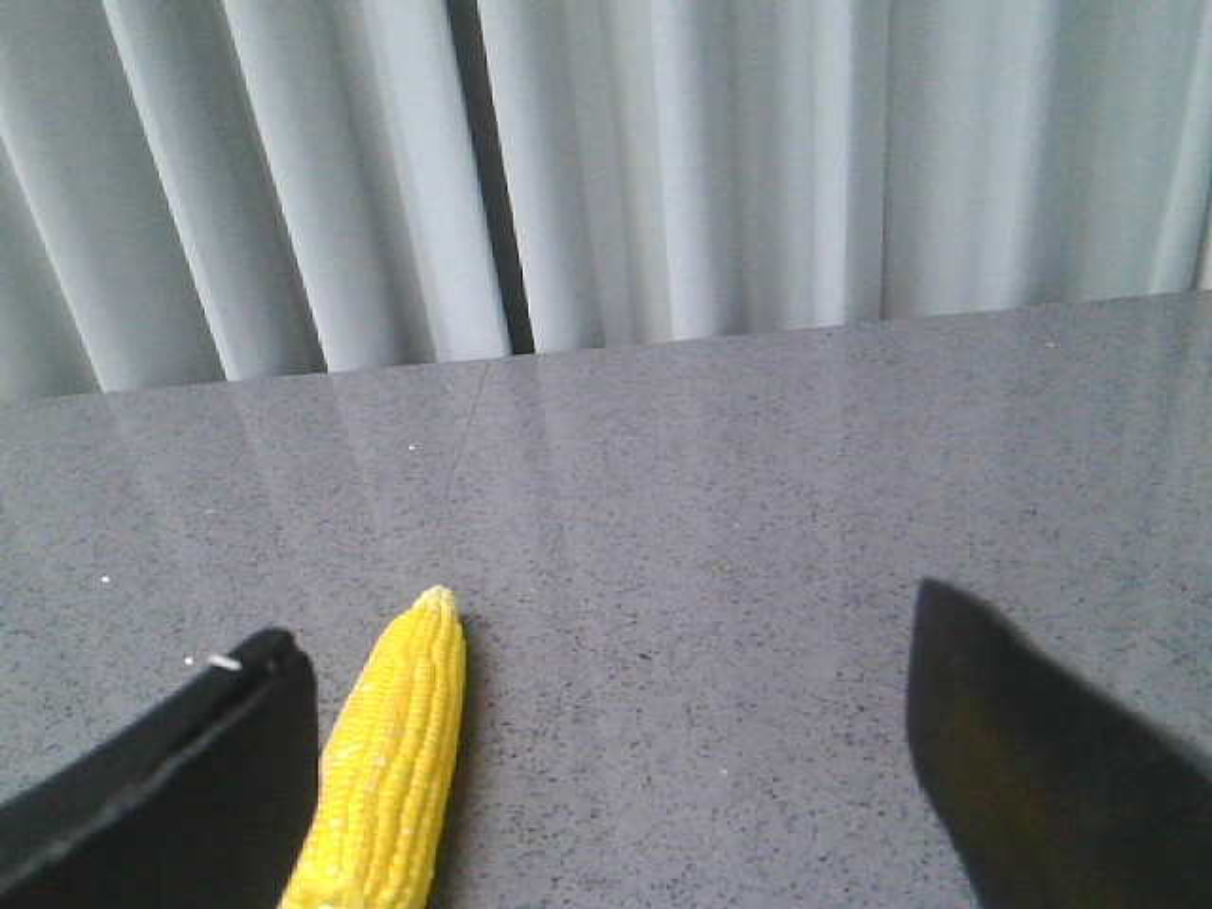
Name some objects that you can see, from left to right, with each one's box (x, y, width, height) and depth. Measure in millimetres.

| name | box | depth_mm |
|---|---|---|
| white vertical blind | [0, 0, 1212, 398] | 714 |
| yellow corn cob | [282, 587, 184, 322] | 318 |

